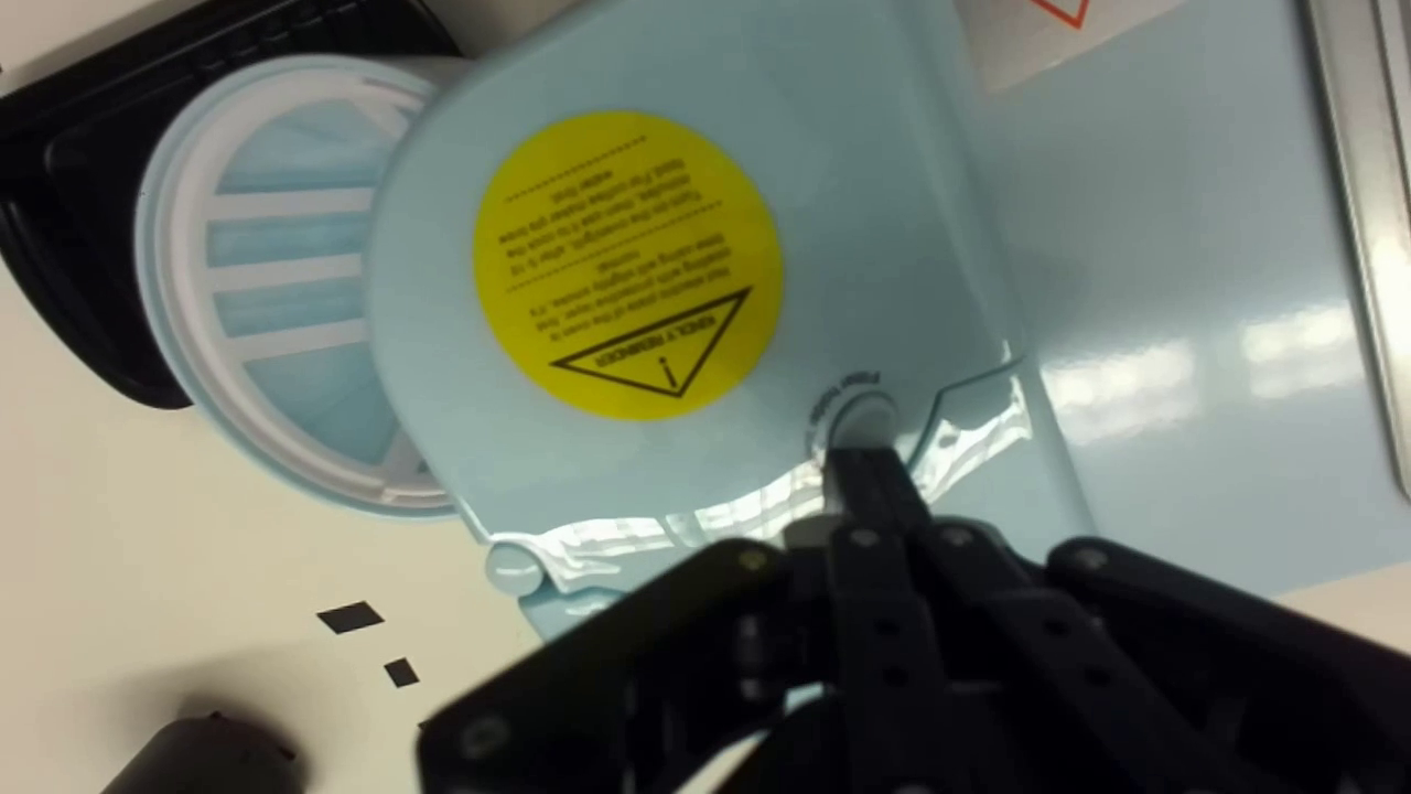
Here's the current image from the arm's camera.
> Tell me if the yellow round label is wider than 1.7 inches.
Yes.
